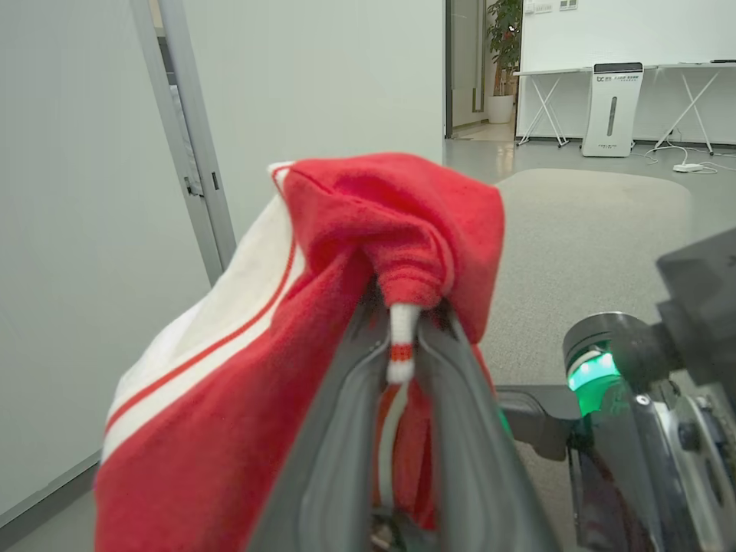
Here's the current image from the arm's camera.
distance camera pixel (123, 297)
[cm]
67.1
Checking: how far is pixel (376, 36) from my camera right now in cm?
101.9
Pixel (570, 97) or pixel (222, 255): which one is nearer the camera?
pixel (222, 255)
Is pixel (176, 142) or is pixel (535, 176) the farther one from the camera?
pixel (535, 176)
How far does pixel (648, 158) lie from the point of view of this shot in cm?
279.6
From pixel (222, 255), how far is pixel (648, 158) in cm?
336.6
